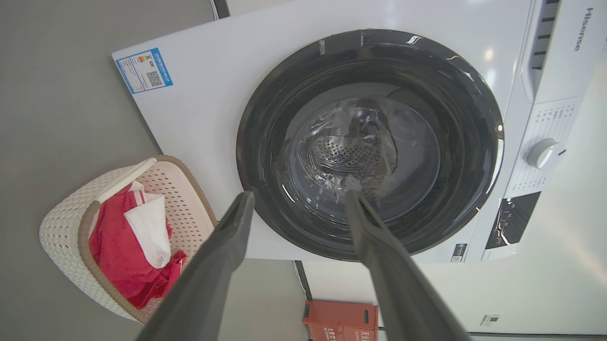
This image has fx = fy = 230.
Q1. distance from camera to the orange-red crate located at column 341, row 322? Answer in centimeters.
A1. approx. 140.1 cm

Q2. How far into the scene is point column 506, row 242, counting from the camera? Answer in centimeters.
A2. approx. 51.7 cm

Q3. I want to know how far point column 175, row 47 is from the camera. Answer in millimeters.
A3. approx. 420 mm

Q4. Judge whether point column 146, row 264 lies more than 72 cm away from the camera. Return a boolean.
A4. false

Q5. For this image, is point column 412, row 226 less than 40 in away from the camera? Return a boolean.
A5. true

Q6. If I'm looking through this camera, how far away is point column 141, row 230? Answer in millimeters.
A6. approx. 411 mm

